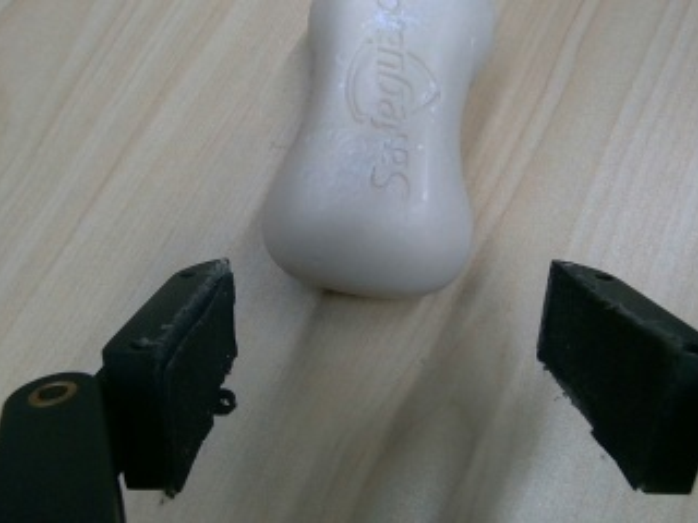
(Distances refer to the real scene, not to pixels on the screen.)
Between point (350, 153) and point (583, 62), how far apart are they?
90 millimetres

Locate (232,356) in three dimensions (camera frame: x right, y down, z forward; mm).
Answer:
(-24, 19, 97)

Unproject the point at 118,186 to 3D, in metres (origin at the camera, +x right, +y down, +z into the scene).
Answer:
(-0.071, -0.023, 0.144)

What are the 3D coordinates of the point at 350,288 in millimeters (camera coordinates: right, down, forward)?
(0, 6, 113)

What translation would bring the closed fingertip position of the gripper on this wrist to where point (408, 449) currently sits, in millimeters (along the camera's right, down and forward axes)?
(6, 42, 9)

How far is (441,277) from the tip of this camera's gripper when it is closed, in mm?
12

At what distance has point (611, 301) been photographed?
78 mm

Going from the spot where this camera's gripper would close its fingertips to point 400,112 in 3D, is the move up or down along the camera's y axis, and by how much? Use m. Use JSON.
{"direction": "up", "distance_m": 0.041}

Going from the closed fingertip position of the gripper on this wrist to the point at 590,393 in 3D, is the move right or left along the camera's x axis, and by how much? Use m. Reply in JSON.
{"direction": "right", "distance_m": 0.033}

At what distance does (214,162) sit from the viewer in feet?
0.47

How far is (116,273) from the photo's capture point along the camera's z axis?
5.41 inches

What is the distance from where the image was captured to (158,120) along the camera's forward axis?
0.487ft

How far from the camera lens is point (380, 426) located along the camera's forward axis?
12.4 centimetres

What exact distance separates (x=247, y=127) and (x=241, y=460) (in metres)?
0.10

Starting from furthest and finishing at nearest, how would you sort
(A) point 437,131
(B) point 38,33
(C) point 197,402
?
(B) point 38,33, (A) point 437,131, (C) point 197,402

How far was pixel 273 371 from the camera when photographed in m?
0.13

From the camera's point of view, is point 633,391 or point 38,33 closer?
point 633,391

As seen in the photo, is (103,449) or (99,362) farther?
(99,362)

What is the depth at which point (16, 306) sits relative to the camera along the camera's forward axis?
13.7 centimetres

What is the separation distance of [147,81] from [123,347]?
11.6 cm

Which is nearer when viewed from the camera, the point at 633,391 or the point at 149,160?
the point at 633,391

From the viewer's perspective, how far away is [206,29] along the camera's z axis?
0.511 feet

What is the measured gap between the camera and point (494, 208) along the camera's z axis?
136mm

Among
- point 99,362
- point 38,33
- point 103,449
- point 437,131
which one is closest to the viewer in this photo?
point 103,449

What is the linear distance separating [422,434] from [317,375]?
0.03m

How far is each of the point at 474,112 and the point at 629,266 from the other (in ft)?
0.20

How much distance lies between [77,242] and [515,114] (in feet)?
0.45
